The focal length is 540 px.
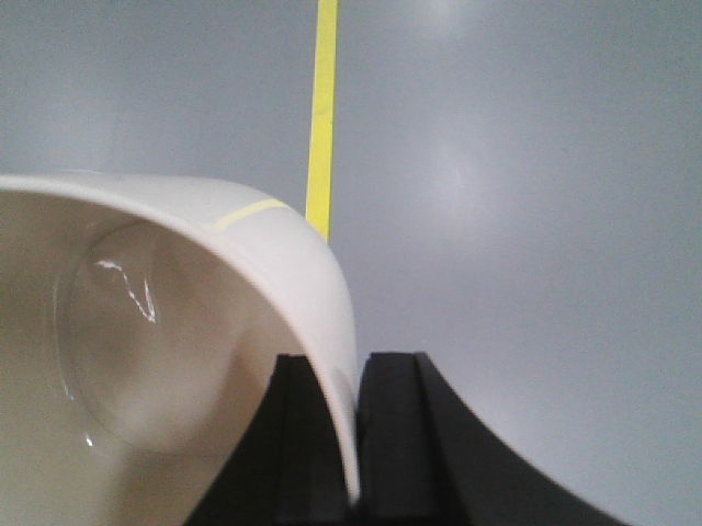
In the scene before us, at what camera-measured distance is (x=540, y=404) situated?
1019mm

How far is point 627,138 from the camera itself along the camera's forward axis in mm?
1358

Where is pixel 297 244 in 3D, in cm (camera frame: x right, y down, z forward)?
(-1.2, 0.0, 11.9)

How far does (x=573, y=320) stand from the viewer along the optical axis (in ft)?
3.62

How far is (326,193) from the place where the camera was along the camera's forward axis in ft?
4.17

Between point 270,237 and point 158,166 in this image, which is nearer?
point 270,237

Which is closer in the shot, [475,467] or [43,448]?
[475,467]

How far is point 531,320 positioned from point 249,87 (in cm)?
92.6

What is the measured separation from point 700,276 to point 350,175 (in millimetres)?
784

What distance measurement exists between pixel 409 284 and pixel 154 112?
0.80 metres

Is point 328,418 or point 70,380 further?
point 70,380

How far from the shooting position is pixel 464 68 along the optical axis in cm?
149.0

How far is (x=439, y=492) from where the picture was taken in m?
0.08

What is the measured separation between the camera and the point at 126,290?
175 millimetres

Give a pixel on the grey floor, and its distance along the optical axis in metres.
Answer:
[527,163], 1.315 metres

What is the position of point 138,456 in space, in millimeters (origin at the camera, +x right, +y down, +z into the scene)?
(-71, 71, 183)

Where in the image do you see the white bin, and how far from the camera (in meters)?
[166, 329], 0.180 meters

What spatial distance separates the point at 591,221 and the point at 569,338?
297mm

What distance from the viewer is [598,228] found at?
1.22 meters
